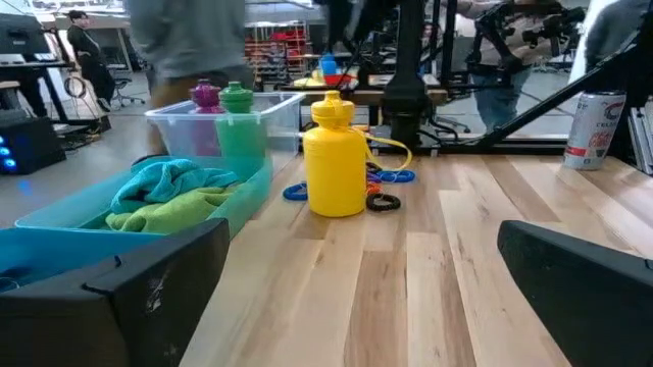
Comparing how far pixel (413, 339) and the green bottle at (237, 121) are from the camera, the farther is the green bottle at (237, 121).
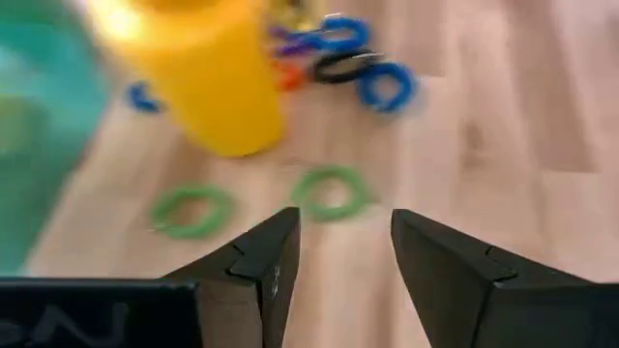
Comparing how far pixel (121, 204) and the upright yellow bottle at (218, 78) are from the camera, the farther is pixel (121, 204).
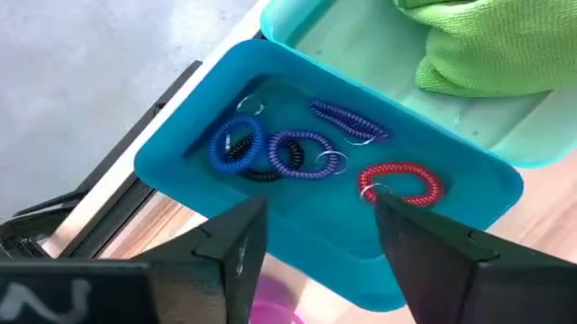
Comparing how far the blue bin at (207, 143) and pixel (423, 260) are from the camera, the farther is the blue bin at (207, 143).
